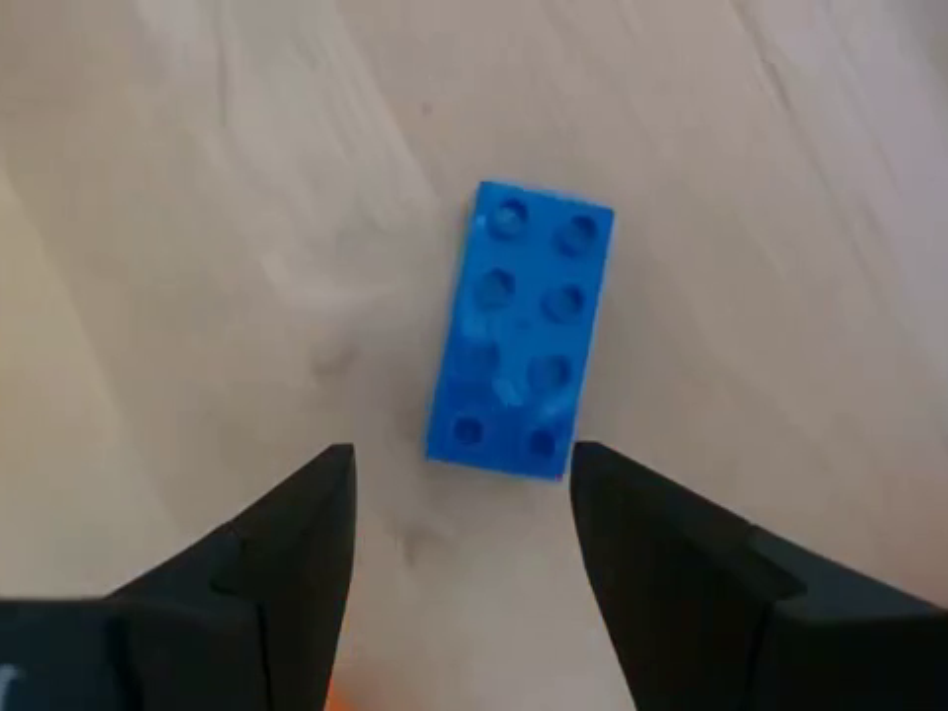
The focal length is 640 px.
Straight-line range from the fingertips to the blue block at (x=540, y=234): 0.059 m.
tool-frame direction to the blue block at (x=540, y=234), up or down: Up.
